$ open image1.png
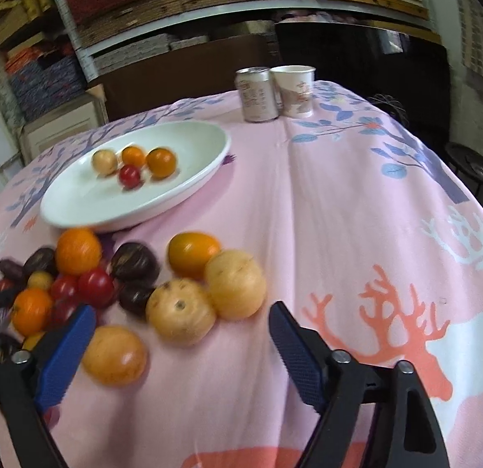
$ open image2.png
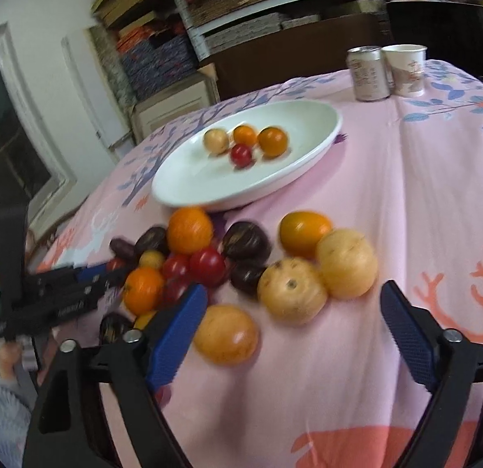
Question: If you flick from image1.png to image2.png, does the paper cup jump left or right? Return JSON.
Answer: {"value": "right"}

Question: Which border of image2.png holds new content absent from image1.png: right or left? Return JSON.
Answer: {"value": "left"}

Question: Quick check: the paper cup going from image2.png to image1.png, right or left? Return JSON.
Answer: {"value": "left"}

